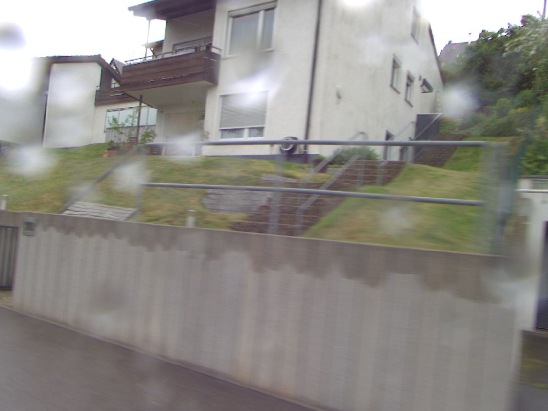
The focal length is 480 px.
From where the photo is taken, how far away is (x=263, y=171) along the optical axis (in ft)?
35.1

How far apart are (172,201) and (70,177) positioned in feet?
13.3

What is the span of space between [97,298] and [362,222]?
11.6 ft

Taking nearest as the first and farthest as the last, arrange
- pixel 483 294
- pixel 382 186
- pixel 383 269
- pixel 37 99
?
pixel 483 294 → pixel 383 269 → pixel 382 186 → pixel 37 99

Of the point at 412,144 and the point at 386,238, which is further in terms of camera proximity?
the point at 386,238

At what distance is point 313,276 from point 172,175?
6.69 metres

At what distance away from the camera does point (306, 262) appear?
14.6 feet

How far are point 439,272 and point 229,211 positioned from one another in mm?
5429

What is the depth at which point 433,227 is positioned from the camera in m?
6.36

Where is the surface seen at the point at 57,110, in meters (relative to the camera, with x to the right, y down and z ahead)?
(-13.20, -5.55, 29.28)

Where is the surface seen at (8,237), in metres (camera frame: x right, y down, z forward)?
(-4.44, 0.51, 7.86)

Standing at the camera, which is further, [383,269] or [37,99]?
[37,99]

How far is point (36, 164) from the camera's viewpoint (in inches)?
613

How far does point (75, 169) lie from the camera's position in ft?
42.2

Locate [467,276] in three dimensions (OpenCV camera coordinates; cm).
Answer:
(149, 53, 379)

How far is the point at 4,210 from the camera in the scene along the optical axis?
799 cm

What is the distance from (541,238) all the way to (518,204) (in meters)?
1.34

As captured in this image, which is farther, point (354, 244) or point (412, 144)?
point (354, 244)

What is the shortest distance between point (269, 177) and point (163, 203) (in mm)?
2732

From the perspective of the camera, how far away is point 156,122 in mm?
19495

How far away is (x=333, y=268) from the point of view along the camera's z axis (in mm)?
4320

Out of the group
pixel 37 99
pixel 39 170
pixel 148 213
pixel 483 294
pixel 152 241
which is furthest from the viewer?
pixel 37 99

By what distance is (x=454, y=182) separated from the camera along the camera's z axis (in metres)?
9.65
